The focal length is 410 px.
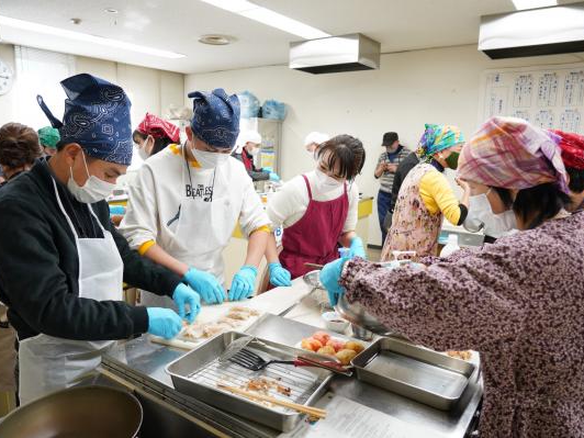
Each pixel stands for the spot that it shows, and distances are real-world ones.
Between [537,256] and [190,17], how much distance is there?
4.38 meters

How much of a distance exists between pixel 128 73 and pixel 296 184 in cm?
635

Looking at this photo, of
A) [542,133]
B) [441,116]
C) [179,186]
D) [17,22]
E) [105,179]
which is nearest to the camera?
[542,133]

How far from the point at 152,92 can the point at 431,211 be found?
22.4 ft

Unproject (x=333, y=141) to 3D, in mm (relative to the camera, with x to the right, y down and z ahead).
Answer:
(231, -439, 2336)

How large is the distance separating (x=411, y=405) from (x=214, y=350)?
0.61 m

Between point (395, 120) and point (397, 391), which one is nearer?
point (397, 391)

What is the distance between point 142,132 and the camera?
379 cm

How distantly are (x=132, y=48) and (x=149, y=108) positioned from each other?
1.98m

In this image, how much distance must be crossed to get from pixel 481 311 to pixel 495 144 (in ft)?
1.40

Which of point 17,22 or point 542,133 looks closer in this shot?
point 542,133

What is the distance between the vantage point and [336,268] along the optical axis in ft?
4.50

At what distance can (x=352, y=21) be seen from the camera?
4420 mm

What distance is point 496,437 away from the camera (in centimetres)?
107

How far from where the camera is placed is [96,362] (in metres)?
1.34

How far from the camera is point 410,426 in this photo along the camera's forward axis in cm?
106

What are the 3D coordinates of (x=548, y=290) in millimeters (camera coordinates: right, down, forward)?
(571, 159, 939)

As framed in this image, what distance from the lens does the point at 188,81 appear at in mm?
8402

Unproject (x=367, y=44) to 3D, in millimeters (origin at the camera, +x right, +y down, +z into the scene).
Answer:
(918, -2137, 5088)

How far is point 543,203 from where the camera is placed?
1077mm

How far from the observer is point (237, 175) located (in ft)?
7.13

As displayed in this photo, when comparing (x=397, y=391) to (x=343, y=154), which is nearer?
(x=397, y=391)

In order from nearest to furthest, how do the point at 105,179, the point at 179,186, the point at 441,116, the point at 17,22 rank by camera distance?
the point at 105,179
the point at 179,186
the point at 17,22
the point at 441,116
